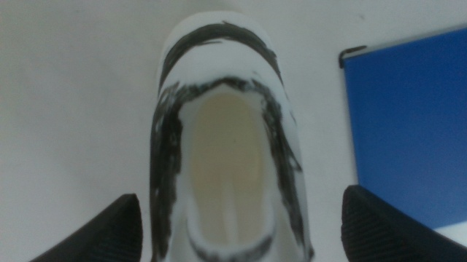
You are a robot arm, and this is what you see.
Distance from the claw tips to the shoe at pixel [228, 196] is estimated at 2.2 cm.
